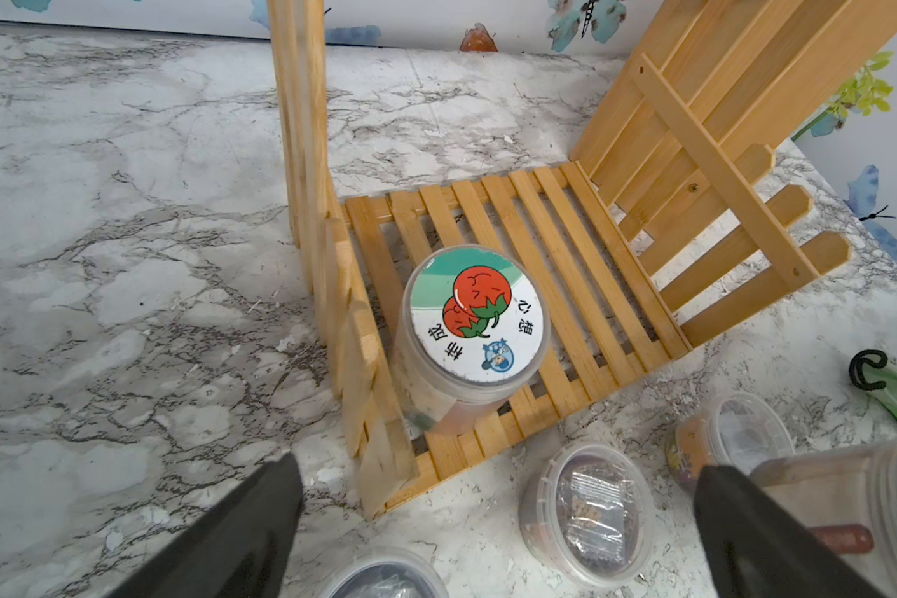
From this photo, how wide is the cup lid at [480, 325]?
In reality, the cup lid at [480, 325] is 7.5 centimeters wide.

Need depth of the cup lid at [480, 325] from the camera.
The z-distance from the camera to the cup lid at [480, 325] is 22.6 centimeters.

distance from camera to the placed cup at [586, 502]?
The placed cup at [586, 502] has a depth from the camera of 24.4 centimeters.

